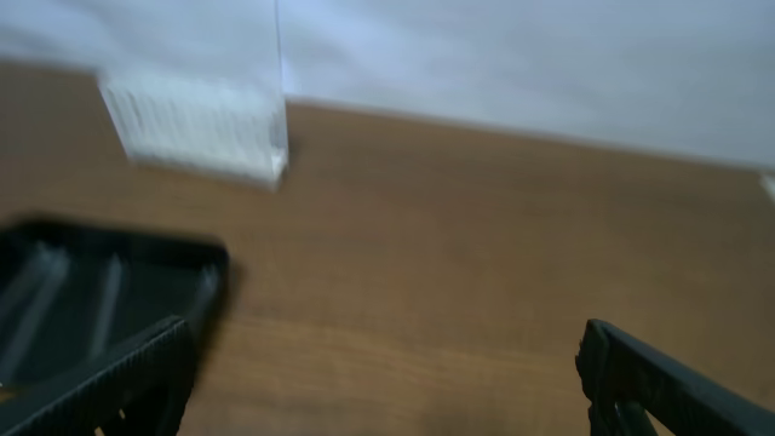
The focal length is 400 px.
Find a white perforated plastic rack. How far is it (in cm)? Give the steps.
Pixel: (197, 125)
Endpoints: (106, 106), (286, 140)
Size in the image = √((286 - 106)² + (140 - 106)²) = 183 px
Actual size ≈ 19.3 cm
Depth = focal length · actual size / size in the image = 400 · 19.3 / 183 = 42.2 cm
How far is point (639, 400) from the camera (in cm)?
7.4
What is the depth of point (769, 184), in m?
0.57
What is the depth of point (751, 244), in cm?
46.6
